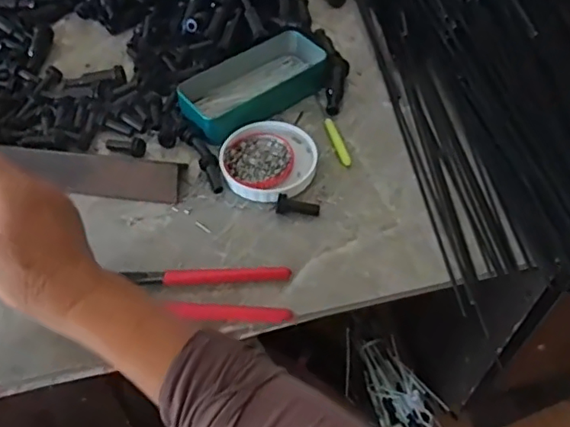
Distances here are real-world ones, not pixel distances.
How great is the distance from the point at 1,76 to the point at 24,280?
39.6 centimetres

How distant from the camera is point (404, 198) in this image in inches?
20.78

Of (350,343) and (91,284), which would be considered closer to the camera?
(91,284)

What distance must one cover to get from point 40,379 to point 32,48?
0.410m

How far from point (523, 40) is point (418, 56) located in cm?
10.5

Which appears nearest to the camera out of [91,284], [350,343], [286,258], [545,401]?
[91,284]

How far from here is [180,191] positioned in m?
0.533

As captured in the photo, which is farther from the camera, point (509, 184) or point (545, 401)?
point (545, 401)

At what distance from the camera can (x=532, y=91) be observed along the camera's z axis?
0.564 metres

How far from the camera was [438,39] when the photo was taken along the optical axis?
2.087 feet

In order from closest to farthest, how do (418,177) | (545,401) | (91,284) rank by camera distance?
(91,284) < (418,177) < (545,401)

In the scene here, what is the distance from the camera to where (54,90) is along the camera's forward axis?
0.615 m

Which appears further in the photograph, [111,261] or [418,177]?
[418,177]

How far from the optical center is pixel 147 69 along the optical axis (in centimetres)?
63.6

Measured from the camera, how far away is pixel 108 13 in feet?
2.251

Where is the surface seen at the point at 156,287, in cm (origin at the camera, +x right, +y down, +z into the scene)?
(-10.5, 6.0, 46.3)

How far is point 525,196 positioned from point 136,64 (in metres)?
0.427

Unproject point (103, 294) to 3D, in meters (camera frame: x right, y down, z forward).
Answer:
(-0.106, 0.047, 0.331)

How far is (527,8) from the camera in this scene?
62.7cm

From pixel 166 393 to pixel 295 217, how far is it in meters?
0.233

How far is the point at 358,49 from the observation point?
26.62 inches

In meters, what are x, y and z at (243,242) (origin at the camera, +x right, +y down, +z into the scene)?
(-0.036, 0.025, 0.496)

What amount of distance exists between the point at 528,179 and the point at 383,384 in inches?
30.64
